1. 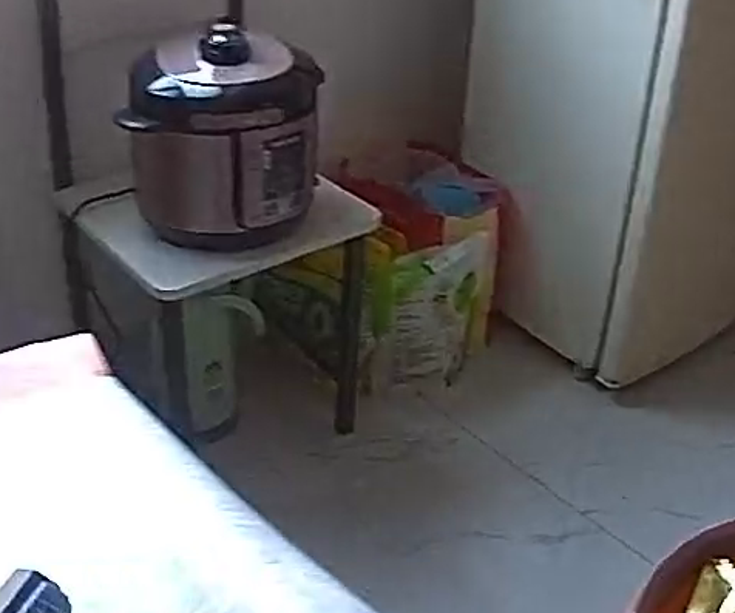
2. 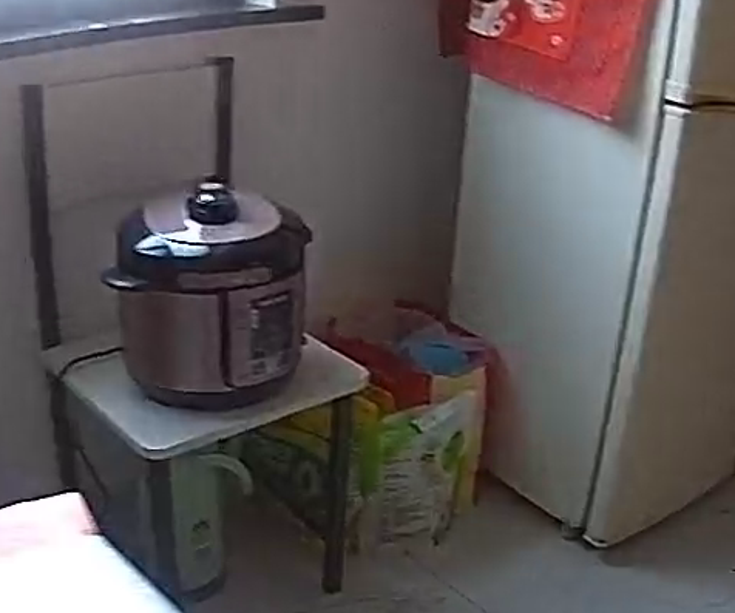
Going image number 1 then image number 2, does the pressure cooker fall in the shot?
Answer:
Yes.
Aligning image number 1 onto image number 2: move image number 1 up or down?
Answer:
Down.
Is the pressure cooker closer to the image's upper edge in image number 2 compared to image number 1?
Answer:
No.
